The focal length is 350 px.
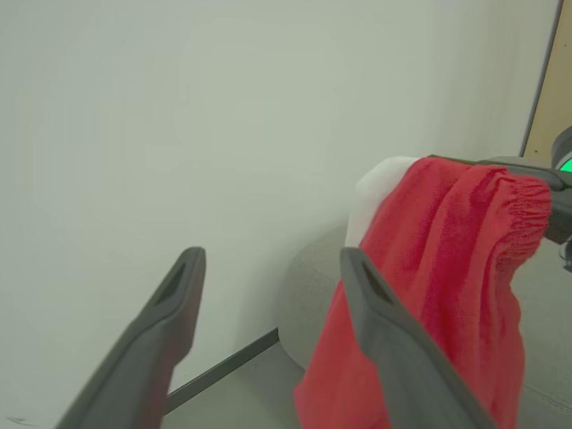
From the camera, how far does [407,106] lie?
93.3 cm

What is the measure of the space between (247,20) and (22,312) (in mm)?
548

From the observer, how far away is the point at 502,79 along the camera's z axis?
51.27 inches

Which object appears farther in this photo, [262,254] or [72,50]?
[262,254]

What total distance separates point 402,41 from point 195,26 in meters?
0.545

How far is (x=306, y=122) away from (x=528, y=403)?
0.566m

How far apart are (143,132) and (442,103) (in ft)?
2.986

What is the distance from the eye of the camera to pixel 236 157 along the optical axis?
0.622 metres

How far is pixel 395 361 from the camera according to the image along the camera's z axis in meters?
0.085

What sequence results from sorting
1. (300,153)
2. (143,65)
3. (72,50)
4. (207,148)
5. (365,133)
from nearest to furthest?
(72,50) → (143,65) → (207,148) → (300,153) → (365,133)

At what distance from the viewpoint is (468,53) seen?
1052 mm

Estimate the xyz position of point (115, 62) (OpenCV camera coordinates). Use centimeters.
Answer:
(-22.2, -20.0, 43.9)

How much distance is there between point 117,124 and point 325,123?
427 millimetres

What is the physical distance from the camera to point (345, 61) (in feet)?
2.350

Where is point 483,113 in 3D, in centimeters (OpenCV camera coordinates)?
(74.8, -38.3, 129.9)

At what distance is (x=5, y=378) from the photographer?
0.480 meters

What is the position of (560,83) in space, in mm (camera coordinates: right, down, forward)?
(1102, -527, 1357)

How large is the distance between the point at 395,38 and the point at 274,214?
0.499 m

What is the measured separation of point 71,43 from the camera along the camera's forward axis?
399 mm

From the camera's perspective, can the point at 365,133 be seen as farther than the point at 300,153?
Yes

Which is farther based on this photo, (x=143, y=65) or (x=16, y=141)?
(x=143, y=65)

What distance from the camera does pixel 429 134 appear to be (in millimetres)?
1070

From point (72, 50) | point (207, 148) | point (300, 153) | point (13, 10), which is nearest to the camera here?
point (13, 10)
